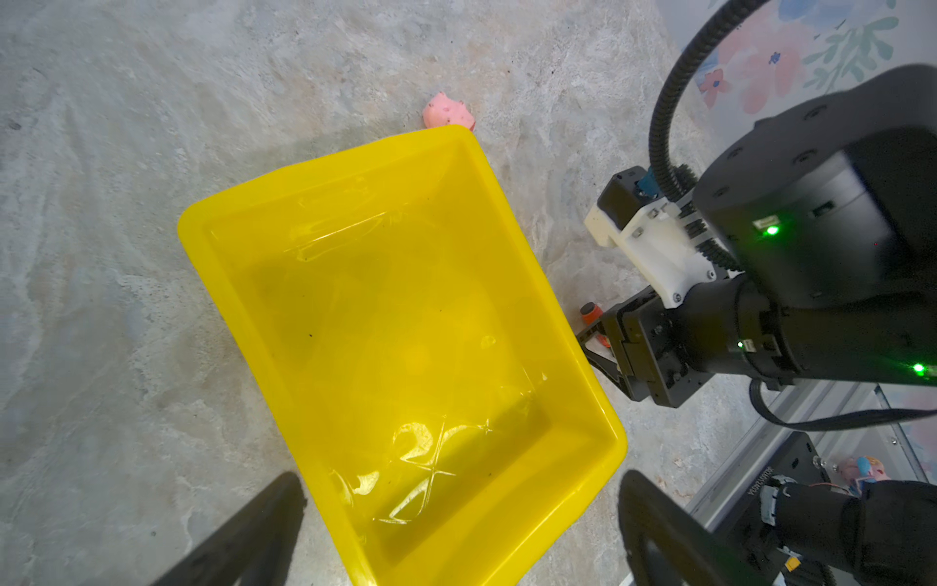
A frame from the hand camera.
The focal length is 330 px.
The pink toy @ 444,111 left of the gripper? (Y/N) Y
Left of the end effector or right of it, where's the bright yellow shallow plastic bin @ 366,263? Left
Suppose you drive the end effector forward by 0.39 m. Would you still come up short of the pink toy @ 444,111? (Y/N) N
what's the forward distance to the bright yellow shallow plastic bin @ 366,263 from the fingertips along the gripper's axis 0.179 m
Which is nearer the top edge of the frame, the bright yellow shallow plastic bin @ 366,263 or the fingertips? The bright yellow shallow plastic bin @ 366,263
